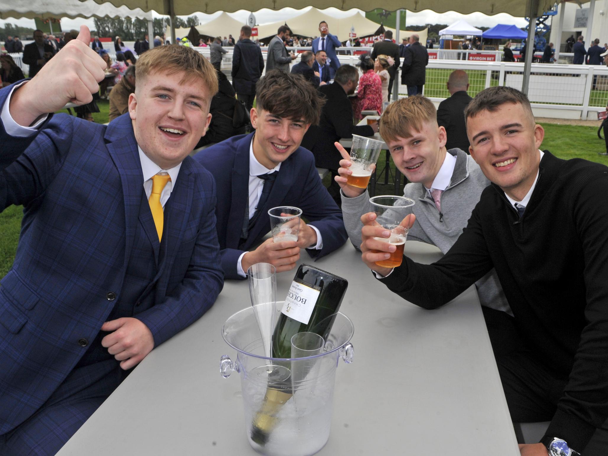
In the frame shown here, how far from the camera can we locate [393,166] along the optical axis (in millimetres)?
8641

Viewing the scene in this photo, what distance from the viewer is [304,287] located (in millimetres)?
1087

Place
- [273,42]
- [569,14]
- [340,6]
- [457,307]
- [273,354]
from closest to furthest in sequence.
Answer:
[273,354]
[457,307]
[340,6]
[273,42]
[569,14]

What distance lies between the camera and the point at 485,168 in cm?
197

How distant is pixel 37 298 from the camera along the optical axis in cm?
151

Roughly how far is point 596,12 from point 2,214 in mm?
33189

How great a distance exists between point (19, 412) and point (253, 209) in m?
1.45

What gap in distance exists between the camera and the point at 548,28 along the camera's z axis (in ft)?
103

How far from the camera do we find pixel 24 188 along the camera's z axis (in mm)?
1449

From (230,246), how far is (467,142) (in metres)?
4.15

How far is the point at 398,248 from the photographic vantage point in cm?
162

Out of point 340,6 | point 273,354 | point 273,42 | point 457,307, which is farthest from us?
point 273,42

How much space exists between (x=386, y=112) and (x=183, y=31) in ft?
135

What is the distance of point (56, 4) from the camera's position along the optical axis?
31.5ft

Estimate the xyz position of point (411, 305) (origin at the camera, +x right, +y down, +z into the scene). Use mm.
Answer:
(395, 284, 1780)

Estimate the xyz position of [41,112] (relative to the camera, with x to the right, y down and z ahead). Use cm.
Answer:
(-69, -30, 125)

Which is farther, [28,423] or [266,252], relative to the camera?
[266,252]

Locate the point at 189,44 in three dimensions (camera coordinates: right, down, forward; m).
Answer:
(-4.87, -7.81, 20.36)

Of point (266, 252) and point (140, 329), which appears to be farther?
point (266, 252)

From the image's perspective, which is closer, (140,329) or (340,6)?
(140,329)

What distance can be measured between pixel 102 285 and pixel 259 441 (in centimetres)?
83

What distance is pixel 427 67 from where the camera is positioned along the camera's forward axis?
1387 cm

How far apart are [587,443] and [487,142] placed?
1118 mm
